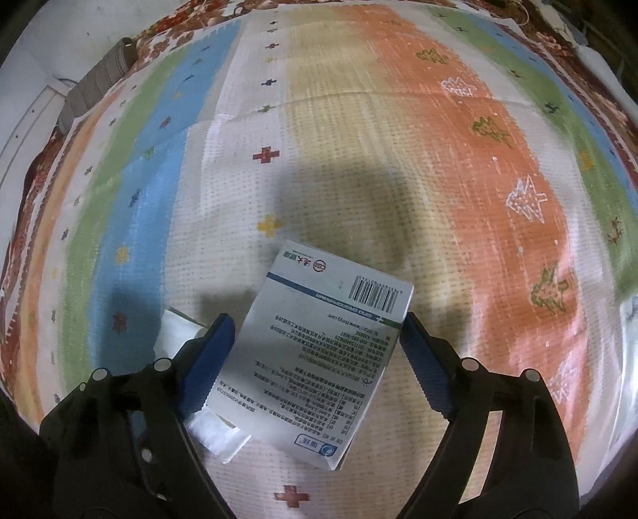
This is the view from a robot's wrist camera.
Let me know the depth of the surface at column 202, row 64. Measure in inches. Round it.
around 11 inches
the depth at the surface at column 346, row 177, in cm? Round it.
around 16 centimeters
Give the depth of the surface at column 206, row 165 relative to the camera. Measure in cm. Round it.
around 18 centimeters
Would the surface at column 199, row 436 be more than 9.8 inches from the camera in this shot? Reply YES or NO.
NO
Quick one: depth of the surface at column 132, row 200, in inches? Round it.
around 8 inches
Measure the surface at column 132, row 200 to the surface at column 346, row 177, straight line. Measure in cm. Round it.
around 21 centimeters
